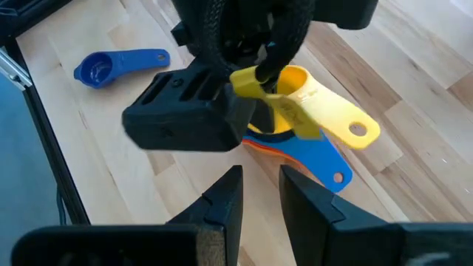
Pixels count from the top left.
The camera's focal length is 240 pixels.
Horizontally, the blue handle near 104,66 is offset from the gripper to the left.
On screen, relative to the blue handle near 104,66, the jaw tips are lower.
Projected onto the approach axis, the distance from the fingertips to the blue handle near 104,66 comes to 27 centimeters.
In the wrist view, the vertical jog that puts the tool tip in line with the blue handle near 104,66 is 3 centimeters up.
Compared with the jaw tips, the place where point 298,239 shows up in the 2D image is lower.
